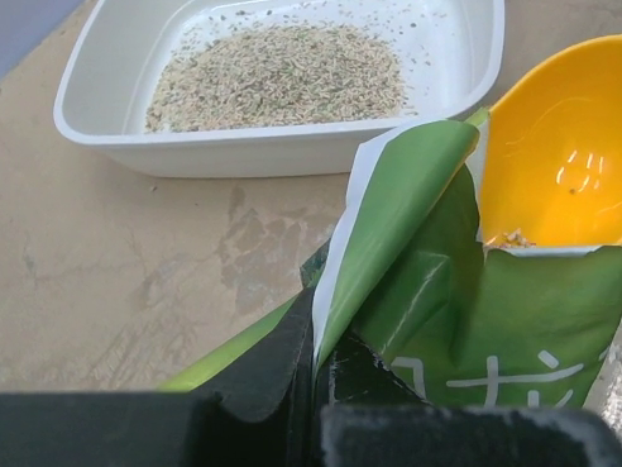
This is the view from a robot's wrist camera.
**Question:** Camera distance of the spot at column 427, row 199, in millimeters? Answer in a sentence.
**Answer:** Along the camera's viewing axis, the spot at column 427, row 199 is 116 millimeters out.

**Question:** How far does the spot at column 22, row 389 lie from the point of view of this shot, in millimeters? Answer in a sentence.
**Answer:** The depth of the spot at column 22, row 389 is 384 millimeters.

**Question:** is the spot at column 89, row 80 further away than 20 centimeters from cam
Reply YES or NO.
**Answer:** YES

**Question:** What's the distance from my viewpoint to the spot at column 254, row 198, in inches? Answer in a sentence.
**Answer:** The distance from the camera to the spot at column 254, row 198 is 16.4 inches.

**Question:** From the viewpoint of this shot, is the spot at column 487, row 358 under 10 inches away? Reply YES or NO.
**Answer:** YES

